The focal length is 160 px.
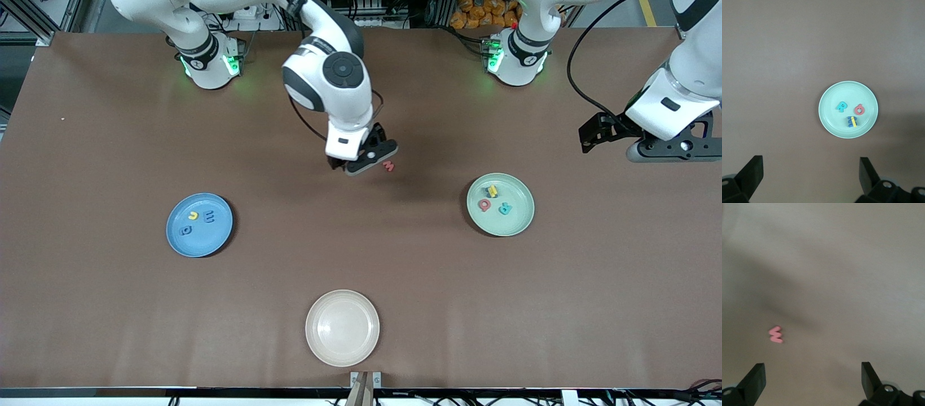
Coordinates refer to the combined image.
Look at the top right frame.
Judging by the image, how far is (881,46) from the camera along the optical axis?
537mm

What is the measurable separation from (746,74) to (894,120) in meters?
0.549

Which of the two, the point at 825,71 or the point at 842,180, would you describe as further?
the point at 842,180

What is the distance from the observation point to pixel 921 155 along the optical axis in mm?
587

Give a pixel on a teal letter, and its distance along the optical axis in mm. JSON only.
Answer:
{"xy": [842, 106], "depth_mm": 571}

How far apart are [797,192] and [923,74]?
25.18 inches

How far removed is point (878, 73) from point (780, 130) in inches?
15.91

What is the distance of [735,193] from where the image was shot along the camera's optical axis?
0.090 meters

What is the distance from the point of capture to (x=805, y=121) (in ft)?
1.963

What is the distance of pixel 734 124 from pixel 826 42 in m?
0.459

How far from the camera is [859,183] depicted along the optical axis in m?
0.622

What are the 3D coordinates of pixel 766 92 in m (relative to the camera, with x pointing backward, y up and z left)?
(-0.592, 0.031, 0.208)

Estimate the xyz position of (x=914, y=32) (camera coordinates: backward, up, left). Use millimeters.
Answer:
(-523, 219, -289)

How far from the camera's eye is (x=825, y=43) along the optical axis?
54.9 centimetres

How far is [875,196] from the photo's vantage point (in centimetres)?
9.0

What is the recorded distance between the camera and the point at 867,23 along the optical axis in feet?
1.737

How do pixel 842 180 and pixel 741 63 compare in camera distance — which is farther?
pixel 842 180
